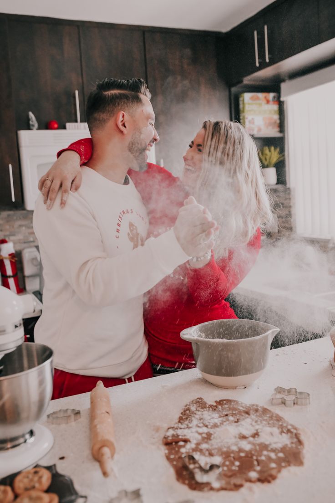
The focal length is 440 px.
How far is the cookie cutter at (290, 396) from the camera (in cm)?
97.5
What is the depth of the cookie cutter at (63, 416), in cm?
95.5
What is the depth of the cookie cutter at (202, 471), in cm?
73.2
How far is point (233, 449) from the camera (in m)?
0.808
